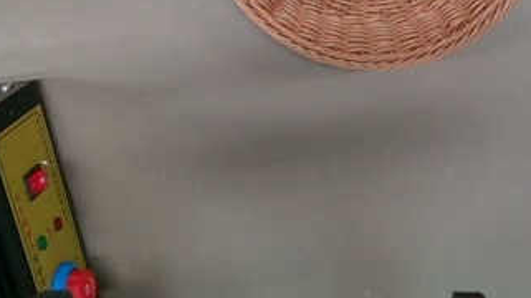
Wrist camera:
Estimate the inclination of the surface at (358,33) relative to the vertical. Approx. 41°
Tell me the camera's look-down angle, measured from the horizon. Approx. 66°
